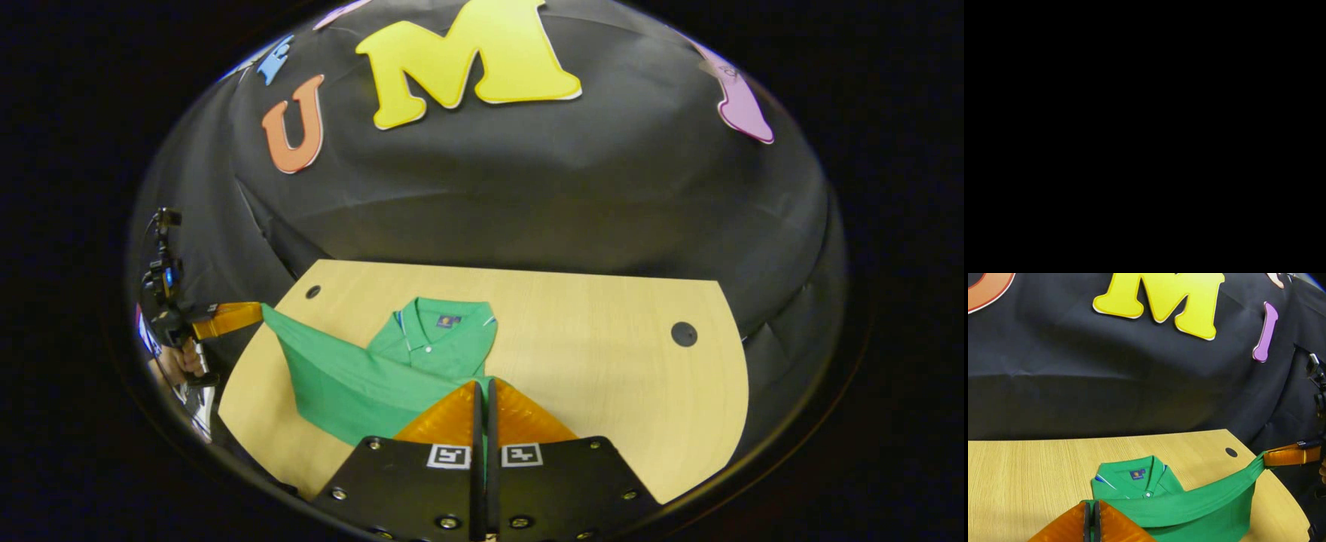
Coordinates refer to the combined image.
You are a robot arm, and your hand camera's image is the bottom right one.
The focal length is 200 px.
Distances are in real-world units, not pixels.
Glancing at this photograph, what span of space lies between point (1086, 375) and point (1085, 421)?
13.5 cm

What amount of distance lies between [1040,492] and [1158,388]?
0.40 m

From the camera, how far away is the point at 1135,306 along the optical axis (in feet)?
1.24

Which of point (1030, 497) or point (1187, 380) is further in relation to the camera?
point (1187, 380)

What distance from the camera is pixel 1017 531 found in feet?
0.63

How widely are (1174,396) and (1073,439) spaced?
0.32 metres

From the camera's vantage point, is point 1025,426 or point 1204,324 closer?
point 1025,426

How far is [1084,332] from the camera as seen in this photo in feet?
1.18

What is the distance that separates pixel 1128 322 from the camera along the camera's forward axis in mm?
391

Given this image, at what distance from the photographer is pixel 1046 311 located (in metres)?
0.30

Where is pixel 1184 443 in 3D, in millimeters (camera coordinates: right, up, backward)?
(124, -128, -598)

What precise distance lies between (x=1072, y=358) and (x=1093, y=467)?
27.7 cm

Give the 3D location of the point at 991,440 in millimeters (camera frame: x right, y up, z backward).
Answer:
(-366, -86, -341)

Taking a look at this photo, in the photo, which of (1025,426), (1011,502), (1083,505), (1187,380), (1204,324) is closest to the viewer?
(1083,505)

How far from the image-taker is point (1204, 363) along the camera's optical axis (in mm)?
550

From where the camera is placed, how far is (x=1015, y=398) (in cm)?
34.4

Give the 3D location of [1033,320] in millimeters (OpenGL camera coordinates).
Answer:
(-208, 206, -299)

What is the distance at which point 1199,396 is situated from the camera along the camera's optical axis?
2.024 feet

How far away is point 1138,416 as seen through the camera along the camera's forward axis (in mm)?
538

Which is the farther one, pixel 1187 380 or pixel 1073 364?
pixel 1187 380

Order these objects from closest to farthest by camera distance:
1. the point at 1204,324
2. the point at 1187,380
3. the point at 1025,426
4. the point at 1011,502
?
the point at 1011,502
the point at 1025,426
the point at 1204,324
the point at 1187,380

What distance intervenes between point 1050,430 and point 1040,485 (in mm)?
173

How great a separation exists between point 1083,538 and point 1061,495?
0.27 m
